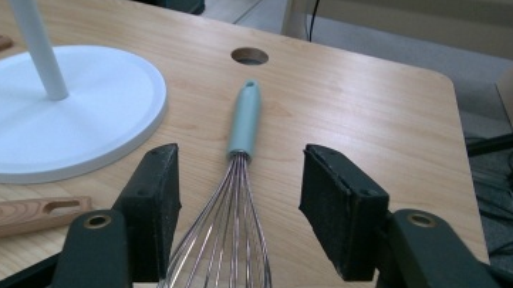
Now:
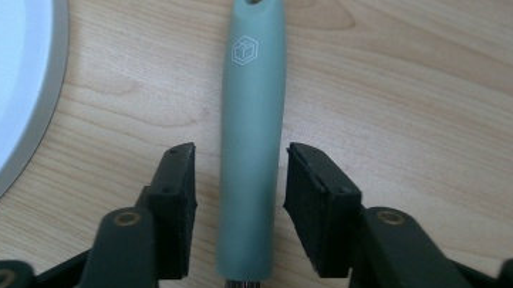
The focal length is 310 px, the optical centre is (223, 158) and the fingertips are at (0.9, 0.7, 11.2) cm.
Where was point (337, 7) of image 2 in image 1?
[282, 111]
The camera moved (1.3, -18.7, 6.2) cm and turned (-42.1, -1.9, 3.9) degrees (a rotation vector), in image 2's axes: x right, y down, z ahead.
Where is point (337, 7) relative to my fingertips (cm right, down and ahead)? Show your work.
Match in image 1: (282, 111)
Lens distortion: small
Corrected for the turn = (282, 111) rotated by (42.1, 1.9, -3.9) degrees = (314, -232)
Parallax in y = -232 - 7 = -239 px
Pixels from centre = -232 - 158 = -390 px
Depth = (focal length · move down - pixels from centre · move ahead) / parallax = (310 · (-18.7) - (-390) · 6.2) / (-239) = (-5797 - (-2418)) / (-239) = -3379 / (-239) = 14.1 cm
Right of the camera = (x - centre x) · depth / focal length = (337 - 223) · 14.1 / 310 = 5.2 cm
Down from the camera = (y - centre y) · depth / focal length = (7 - 158) · 14.1 / 310 = -6.9 cm
Offset = (right, down, depth) - fingertips = (5.2, -6.9, 14.1) - (0.9, 0.7, 11.2) = (4.3, -7.6, 2.9) cm
Would the fingertips close on that exact spot? no
